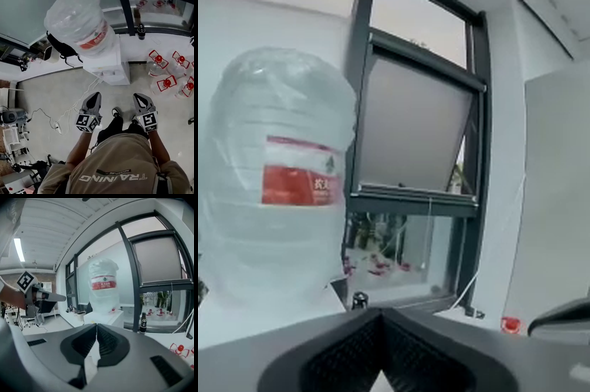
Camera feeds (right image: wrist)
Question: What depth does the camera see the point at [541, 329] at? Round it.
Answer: 6 inches

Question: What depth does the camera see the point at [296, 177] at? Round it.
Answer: 12 inches

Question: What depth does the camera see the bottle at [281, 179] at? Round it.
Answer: 11 inches

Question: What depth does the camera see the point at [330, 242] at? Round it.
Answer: 15 inches

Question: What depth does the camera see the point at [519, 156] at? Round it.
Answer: 46 inches

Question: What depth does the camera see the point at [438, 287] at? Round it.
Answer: 60 inches

